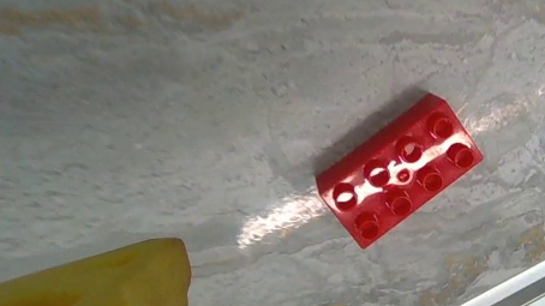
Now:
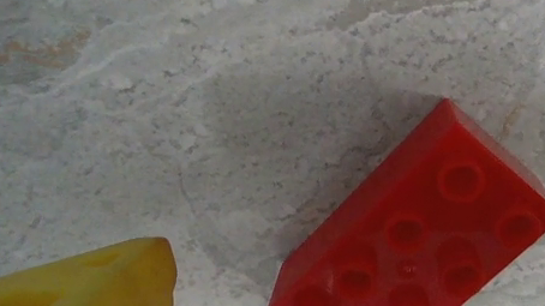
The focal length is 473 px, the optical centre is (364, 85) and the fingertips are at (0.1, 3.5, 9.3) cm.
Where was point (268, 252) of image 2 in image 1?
[308, 169]
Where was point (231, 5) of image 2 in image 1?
[331, 18]
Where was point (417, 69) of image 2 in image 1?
[419, 74]
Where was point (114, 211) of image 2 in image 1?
[218, 126]
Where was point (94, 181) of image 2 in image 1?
[211, 104]
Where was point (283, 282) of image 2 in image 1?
[326, 181]
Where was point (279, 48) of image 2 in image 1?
[350, 47]
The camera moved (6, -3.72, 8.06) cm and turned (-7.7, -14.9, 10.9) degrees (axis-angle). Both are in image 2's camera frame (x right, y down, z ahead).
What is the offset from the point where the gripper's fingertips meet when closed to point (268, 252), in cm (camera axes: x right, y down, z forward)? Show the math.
Match in image 1: (308, 169)
Lens distortion: small
Corrected for the turn = (308, 169) rotated by (7.7, 14.9, -10.9) degrees = (442, 102)
Shift in x = 442 - 268 = 174 px
Pixels from centre = 442 - 364 = 78 px
Depth = (focal length * move right - pixels from centre * move ahead) / shift = (473 * 6 - 78 * 8.06) / 174 = (2838 - 628.68) / 174 = 2209.32 / 174 = 12.7 cm
Right of the camera = (x - centre x) * depth / focal length = (268 - 364) * 12.7 / 473 = -2.6 cm
Down from the camera = (y - centre y) * depth / focal length = (252 - 85) * 12.7 / 473 = 4.5 cm
From the fingertips = (right, down, depth) - fingertips = (-2.6, 4.5, 12.7) - (0.1, 3.5, 9.3) = (-2.7, 1.0, 3.4) cm
Is that point where the fingertips would close? no
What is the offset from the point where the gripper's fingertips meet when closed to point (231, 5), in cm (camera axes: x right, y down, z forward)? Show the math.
Match in image 1: (331, 18)
Lens distortion: small
Corrected for the turn = (331, 18) rotated by (7.7, 14.9, -10.9) degrees = (436, -54)
Shift in x = 436 - 231 = 205 px
Pixels from centre = 436 - 364 = 72 px
Depth = (focal length * move right - pixels from centre * move ahead) / shift = (473 * 6 - 72 * 8.06) / 205 = (2838 - 580.32) / 205 = 2257.68 / 205 = 11.0 cm
Right of the camera = (x - centre x) * depth / focal length = (231 - 364) * 11.0 / 473 = -3.1 cm
Down from the camera = (y - centre y) * depth / focal length = (5 - 85) * 11.0 / 473 = -1.9 cm
From the fingertips = (right, down, depth) - fingertips = (-3.1, -1.9, 11.0) - (0.1, 3.5, 9.3) = (-3.2, -5.4, 1.7) cm
Is that point where the fingertips would close? no
